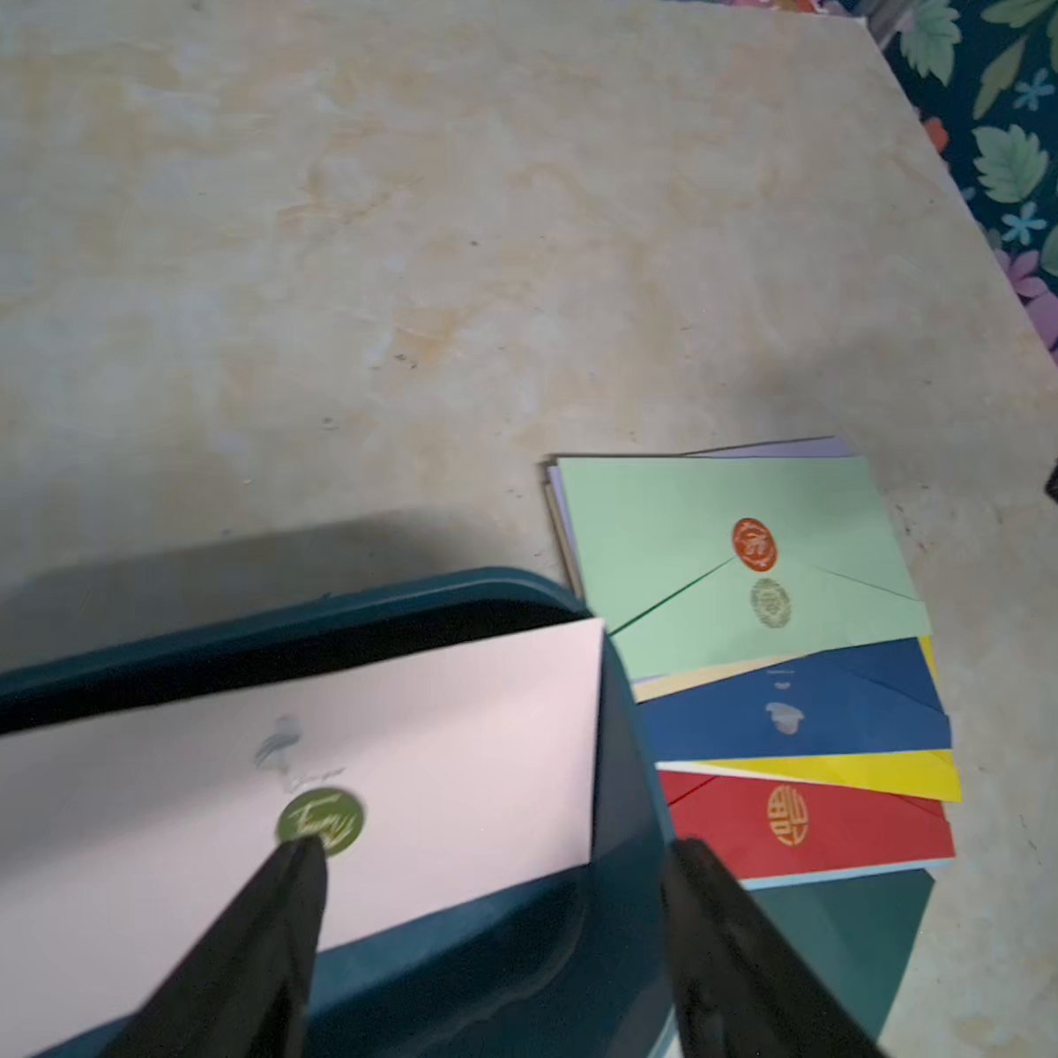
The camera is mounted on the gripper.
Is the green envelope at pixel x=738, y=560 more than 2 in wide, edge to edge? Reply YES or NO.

YES

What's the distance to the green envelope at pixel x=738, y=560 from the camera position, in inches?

~12.9 in

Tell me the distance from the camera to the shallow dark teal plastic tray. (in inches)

~9.2 in

